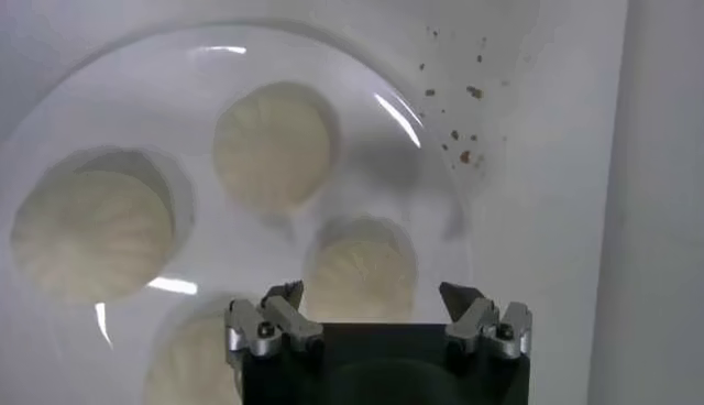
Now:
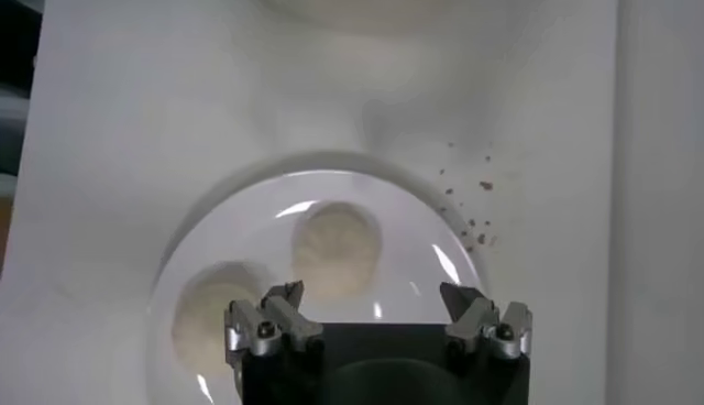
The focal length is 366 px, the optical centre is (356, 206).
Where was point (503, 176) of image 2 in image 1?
[495, 82]
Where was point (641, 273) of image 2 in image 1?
[648, 208]
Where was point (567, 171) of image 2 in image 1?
[569, 86]
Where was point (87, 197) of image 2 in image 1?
out of view
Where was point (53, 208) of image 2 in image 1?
out of view
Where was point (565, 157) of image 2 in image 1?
[569, 70]
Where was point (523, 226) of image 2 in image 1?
[514, 146]
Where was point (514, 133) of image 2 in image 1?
[512, 31]
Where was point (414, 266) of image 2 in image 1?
[379, 179]
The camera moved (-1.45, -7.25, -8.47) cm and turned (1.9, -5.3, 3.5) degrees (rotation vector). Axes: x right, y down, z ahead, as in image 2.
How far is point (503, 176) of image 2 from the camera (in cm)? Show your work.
Same point in image 1: (495, 82)
Lens distortion: small
Corrected for the turn = (495, 82) rotated by (-1.9, 5.3, -3.5) degrees = (526, 81)
Disparity in y = 81 - 176 = -95 px
Pixels from centre = 81 - 206 = -125 px
Depth = (focal length × move down - pixels from centre × move ahead) / disparity = (366 × (-7.25) - (-125) × (-8.47)) / (-95) = (-2653.5 - 1058.75) / (-95) = -3712.25 / (-95) = 39.1 cm
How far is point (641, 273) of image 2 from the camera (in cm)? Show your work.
Same point in image 1: (648, 208)
Lens distortion: small
Corrected for the turn = (648, 208) rotated by (-1.9, 5.3, -3.5) degrees = (708, 200)
Disparity in y = 200 - 273 = -73 px
Pixels from centre = 200 - 206 = -6 px
Depth = (focal length × move down - pixels from centre × move ahead) / disparity = (366 × (-7.25) - (-6) × (-8.47)) / (-73) = (-2653.5 - 50.82) / (-73) = -2704.32 / (-73) = 37.0 cm
